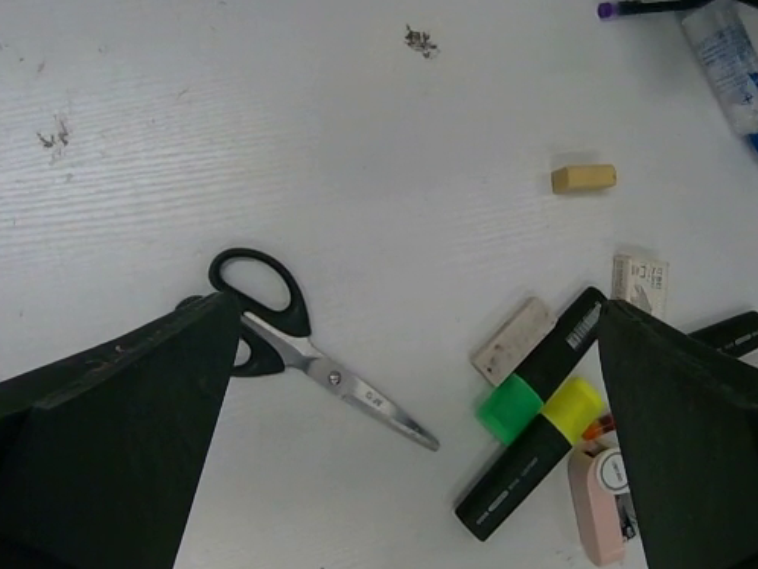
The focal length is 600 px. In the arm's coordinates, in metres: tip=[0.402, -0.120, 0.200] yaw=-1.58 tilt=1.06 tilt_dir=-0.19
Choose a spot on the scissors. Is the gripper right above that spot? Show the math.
Scissors: at (276, 333)
Where the gripper would land: (324, 317)
Gap right in the picture ≈ -0.025 m
Gap up in the picture ≈ -0.009 m
Picture right, in the arm's axes = (cos(yaw), sin(yaw)) = (cos(-1.58), sin(-1.58)) = (-0.009, -1.000)
Picture up, in the arm's axes = (-sin(yaw), cos(yaw)) = (1.000, -0.009)
Move = gap right × picture right + gap up × picture up = -0.025 × (-0.009, -1.000) + (-0.009) × (1.000, -0.009) = (-0.009, 0.025) m
Goal = tip + move = (0.402, -0.120) + (-0.009, 0.025) = (0.393, -0.095) m
Distance to move = √((-0.009)² + 0.025²) = 0.027 m
Lined up (within 0.02 m)? 0.027 ≥ 0.02, so no
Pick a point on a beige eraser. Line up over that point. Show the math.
Beige eraser: at (570, 178)
Where the gripper would land: (324, 317)
Gap right in the picture ≈ 0.134 m
Gap up in the picture ≈ 0.080 m
Picture right, in the arm's axes = (cos(yaw), sin(yaw)) = (cos(-1.58), sin(-1.58)) = (-0.009, -1.000)
Picture up, in the arm's axes = (-sin(yaw), cos(yaw)) = (1.000, -0.009)
Move = gap right × picture right + gap up × picture up = 0.134 × (-0.009, -1.000) + 0.080 × (1.000, -0.009) = (0.079, -0.135) m
Goal = tip + move = (0.402, -0.120) + (0.079, -0.135) = (0.481, -0.255) m
Distance to move = √(0.079² + (-0.135)²) = 0.156 m
Lined up before the move (within 0.02 m)? 0.156 ≥ 0.02, so no
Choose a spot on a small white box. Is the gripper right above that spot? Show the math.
Small white box: at (641, 280)
Where the gripper would land: (324, 317)
Gap right in the picture ≈ 0.186 m
Gap up in the picture ≈ 0.023 m
Picture right, in the arm's axes = (cos(yaw), sin(yaw)) = (cos(-1.58), sin(-1.58)) = (-0.009, -1.000)
Picture up, in the arm's axes = (-sin(yaw), cos(yaw)) = (1.000, -0.009)
Move = gap right × picture right + gap up × picture up = 0.186 × (-0.009, -1.000) + 0.023 × (1.000, -0.009) = (0.021, -0.186) m
Goal = tip + move = (0.402, -0.120) + (0.021, -0.186) = (0.423, -0.306) m
Distance to move = √(0.021² + (-0.186)²) = 0.187 m
Lined up (within 0.02 m)? 0.187 ≥ 0.02, so no
